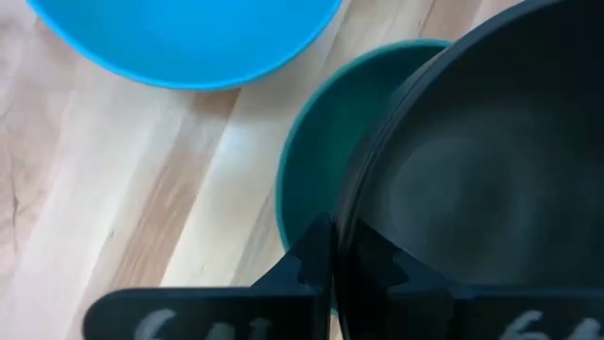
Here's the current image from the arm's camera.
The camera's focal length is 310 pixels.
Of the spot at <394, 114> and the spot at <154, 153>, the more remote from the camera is the spot at <154, 153>.
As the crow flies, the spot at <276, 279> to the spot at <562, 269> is 0.142 metres.
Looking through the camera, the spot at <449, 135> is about 0.129 metres away.
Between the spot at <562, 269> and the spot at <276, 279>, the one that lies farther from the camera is the spot at <562, 269>.
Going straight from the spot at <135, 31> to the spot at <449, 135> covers 0.169 metres.
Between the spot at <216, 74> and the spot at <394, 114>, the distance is 0.097 metres.
